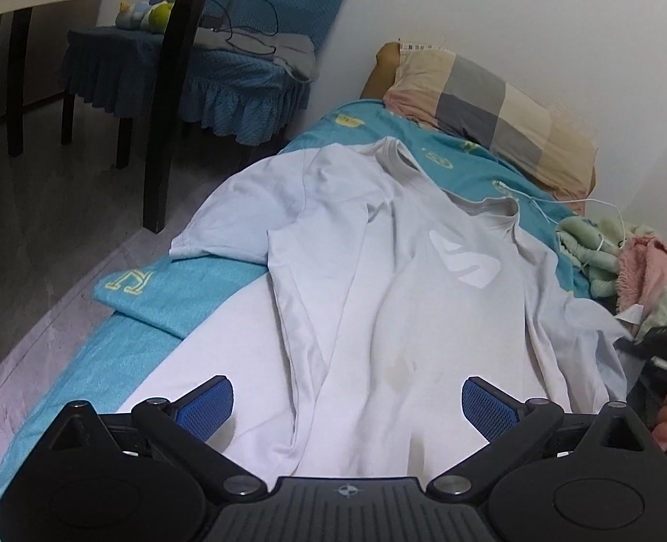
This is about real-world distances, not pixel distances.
Judging from the image, how far is the point at (x=467, y=4) from the point at (x=95, y=38)?
116.4 centimetres
Please compare the point at (x=95, y=38) and the point at (x=444, y=356) and say which is nearer to the camera.
the point at (x=444, y=356)
So how far away from us is the point at (x=521, y=165) in this picture?
87.6 centimetres
Along the viewing direction, how far away is the point at (x=442, y=84)?
87.9 centimetres
